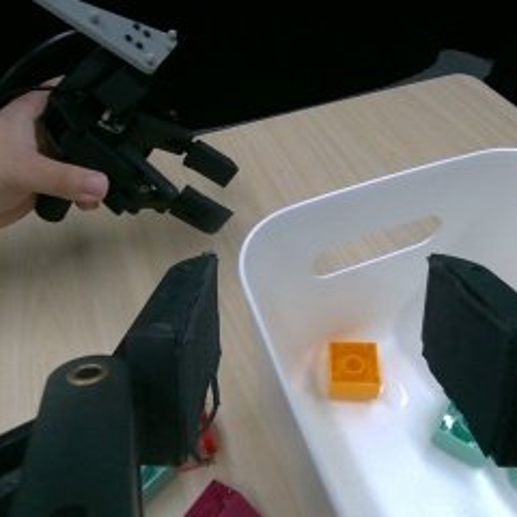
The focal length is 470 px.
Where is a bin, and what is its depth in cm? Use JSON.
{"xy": [515, 162], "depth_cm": 24.6}
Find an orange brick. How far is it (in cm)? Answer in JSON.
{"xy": [354, 369], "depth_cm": 30.0}
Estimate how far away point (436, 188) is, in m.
0.245
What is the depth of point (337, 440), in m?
0.288
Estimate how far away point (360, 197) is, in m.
0.228
